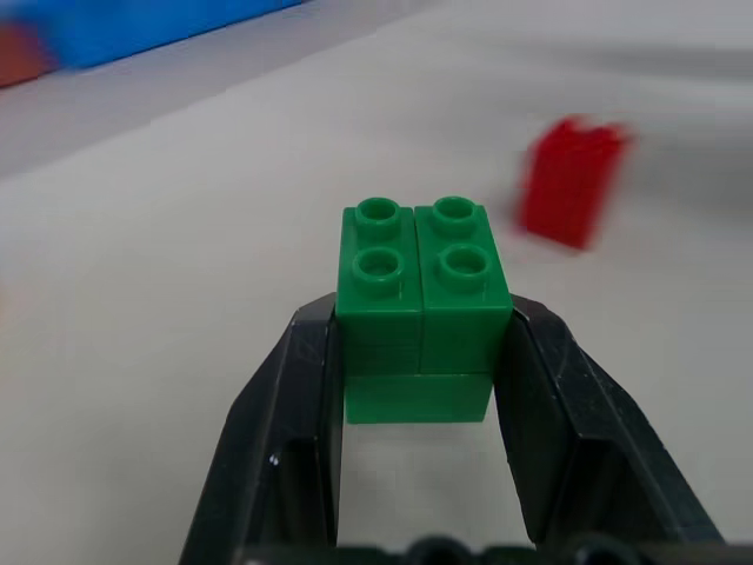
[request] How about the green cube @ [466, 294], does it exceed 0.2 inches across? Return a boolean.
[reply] true
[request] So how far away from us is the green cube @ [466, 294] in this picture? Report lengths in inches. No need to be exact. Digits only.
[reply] 3
